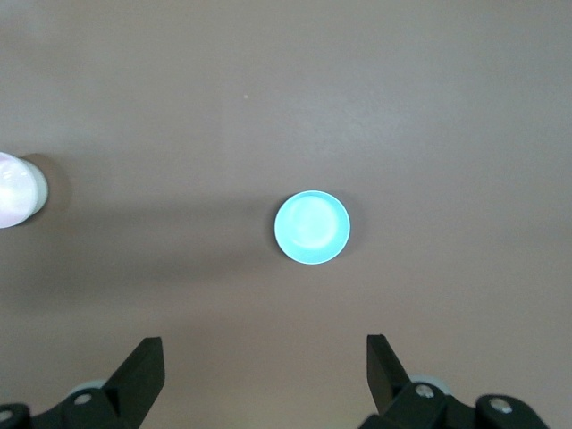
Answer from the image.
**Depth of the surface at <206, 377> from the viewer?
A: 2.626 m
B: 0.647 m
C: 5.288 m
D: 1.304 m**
B

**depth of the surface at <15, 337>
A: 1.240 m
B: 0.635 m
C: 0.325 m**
B

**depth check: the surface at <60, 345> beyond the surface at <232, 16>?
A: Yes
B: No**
A

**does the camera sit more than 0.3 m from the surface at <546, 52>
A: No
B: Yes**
B

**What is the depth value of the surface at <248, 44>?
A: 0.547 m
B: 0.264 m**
A

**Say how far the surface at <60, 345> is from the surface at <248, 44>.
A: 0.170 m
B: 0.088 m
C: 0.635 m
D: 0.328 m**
C

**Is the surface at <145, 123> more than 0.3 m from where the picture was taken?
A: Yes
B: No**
A

